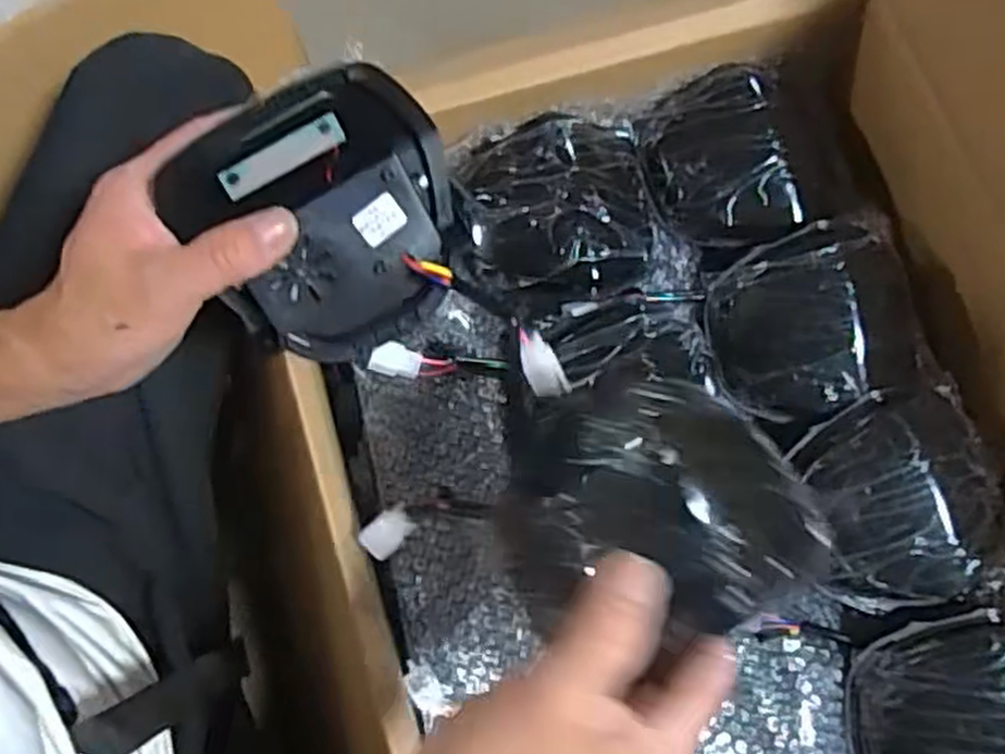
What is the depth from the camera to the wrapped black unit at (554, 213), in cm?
54.5
